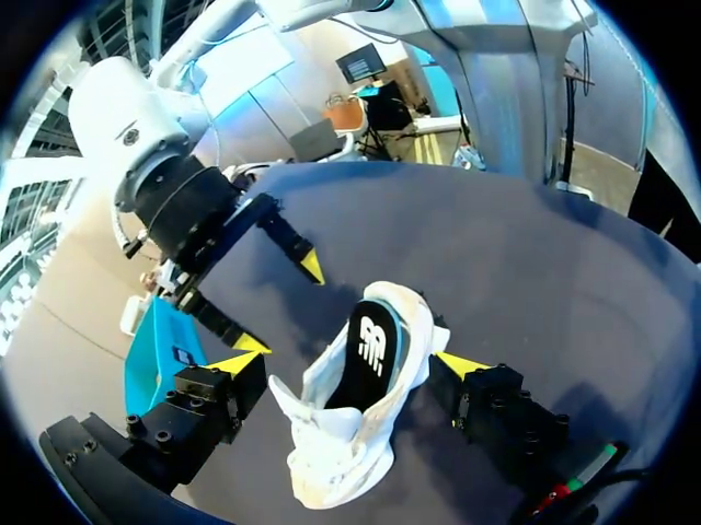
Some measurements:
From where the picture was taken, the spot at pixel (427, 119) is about 2.01 metres away.
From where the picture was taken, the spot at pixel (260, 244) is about 0.59 metres away.
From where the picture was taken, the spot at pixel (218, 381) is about 0.07 metres away.
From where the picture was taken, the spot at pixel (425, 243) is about 0.35 metres away.
